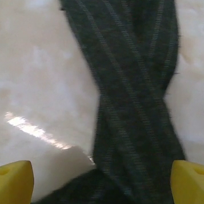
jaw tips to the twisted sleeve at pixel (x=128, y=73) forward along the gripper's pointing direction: 52 millimetres
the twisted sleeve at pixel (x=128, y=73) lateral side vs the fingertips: Right
